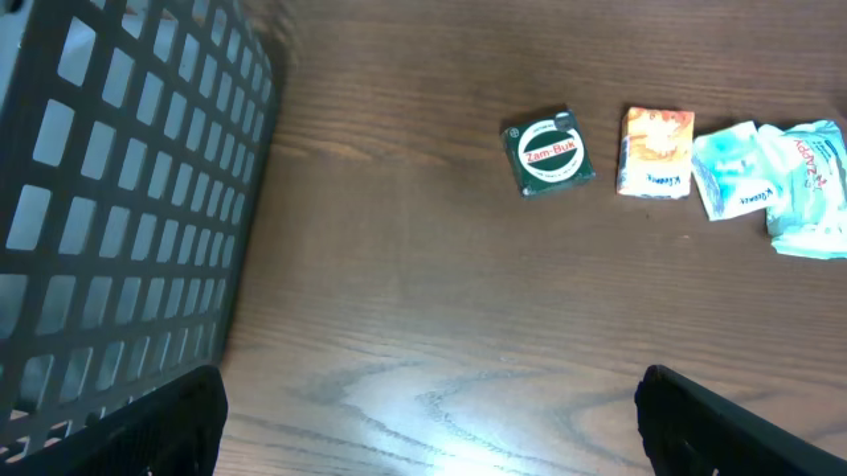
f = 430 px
Say whether the packet at pixel x=807, y=218 is left of the gripper.
a. No b. Yes
a. No
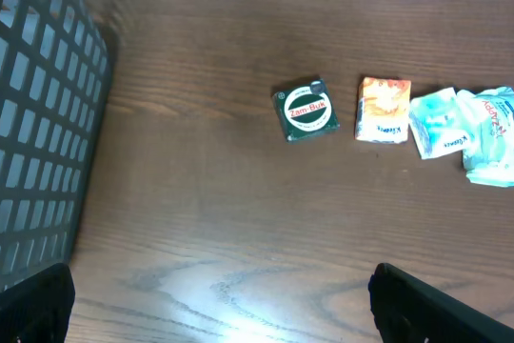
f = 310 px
Say whether the packet at pixel x=492, y=156 is left of the gripper.
a. No b. Yes
a. No
